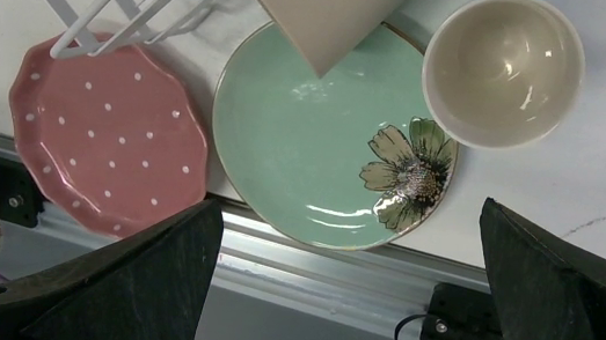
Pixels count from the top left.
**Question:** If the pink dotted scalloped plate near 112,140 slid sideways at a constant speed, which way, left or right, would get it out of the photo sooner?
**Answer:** left

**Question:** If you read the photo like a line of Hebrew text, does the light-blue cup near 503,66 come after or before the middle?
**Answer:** before

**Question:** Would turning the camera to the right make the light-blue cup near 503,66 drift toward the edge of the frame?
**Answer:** no

